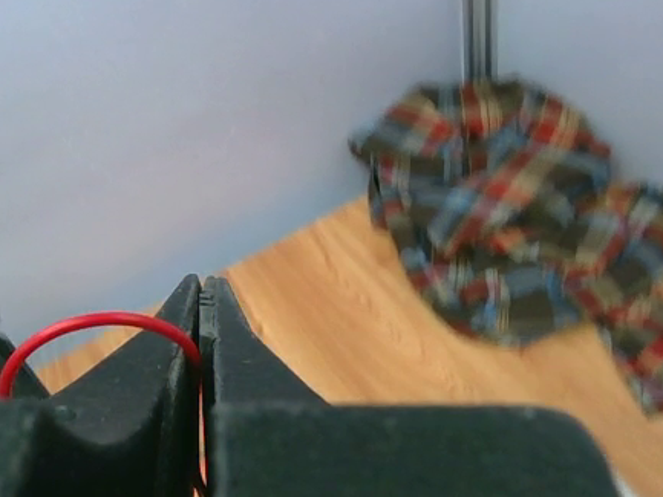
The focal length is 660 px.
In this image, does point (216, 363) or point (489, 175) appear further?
point (489, 175)

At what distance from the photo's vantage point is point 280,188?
2.784 feet

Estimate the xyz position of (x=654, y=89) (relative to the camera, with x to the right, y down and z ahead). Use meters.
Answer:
(0.321, -0.162, 0.706)

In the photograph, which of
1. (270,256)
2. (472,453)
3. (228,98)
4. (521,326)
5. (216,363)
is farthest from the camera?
(270,256)

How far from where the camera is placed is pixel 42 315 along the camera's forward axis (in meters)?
0.764

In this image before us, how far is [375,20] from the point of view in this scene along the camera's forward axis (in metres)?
0.778

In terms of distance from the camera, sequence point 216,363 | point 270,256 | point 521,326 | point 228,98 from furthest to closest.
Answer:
point 270,256 > point 228,98 > point 521,326 > point 216,363

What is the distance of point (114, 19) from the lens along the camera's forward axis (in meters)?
0.609

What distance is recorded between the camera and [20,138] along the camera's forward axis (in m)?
0.625

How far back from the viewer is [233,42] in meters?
0.694

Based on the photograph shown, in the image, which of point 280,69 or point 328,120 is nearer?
point 280,69

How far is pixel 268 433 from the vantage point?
3.3 centimetres

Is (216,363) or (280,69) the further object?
(280,69)

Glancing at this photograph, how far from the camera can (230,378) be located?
0.085 meters

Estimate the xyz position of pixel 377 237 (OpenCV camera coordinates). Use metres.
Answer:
(0.052, -0.014, 0.813)

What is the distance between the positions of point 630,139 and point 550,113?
0.091 meters

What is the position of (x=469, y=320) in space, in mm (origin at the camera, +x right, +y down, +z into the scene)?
(134, 71, 694)

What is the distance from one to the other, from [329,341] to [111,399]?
645 millimetres

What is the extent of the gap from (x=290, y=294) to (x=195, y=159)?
0.630 ft

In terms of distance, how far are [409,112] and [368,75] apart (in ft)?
0.241

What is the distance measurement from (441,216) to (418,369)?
0.578ft

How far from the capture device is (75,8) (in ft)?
1.916

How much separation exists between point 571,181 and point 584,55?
139 millimetres
